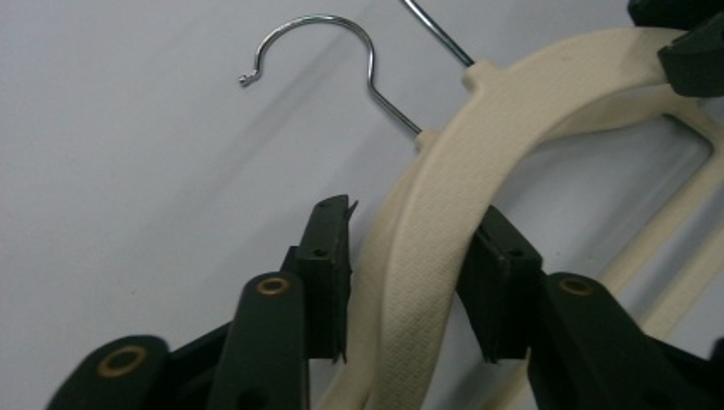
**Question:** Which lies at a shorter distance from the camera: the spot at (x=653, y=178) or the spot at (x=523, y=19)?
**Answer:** The spot at (x=653, y=178).

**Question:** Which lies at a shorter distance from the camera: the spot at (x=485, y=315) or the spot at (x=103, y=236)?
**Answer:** The spot at (x=485, y=315).

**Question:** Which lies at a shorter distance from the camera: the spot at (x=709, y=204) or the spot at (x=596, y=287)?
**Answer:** The spot at (x=596, y=287).

